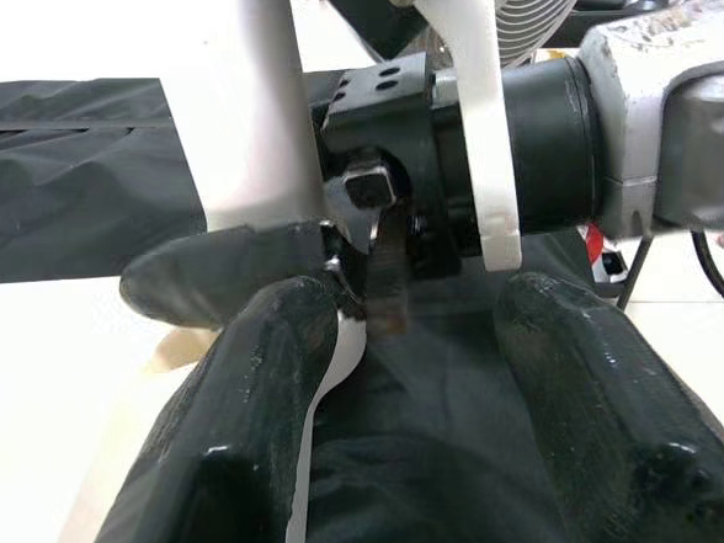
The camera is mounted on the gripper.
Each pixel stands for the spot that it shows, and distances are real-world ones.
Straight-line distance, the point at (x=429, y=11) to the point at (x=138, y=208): 220 mm.
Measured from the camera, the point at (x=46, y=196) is 286 mm away.
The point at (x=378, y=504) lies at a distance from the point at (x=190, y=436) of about 102 mm.
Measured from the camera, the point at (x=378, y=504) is 145 mm away.
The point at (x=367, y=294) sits 122 mm from the camera.
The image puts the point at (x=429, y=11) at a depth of 100 mm.
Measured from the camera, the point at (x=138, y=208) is 273 mm away.
